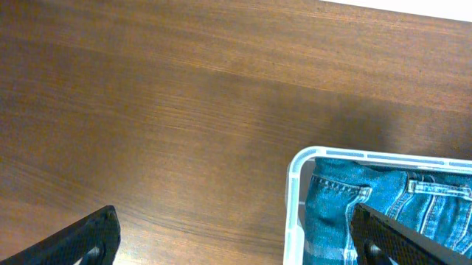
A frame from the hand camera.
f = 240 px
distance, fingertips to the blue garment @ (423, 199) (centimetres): 26.7
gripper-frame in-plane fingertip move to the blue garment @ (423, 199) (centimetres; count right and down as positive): [20.6, 10.7]
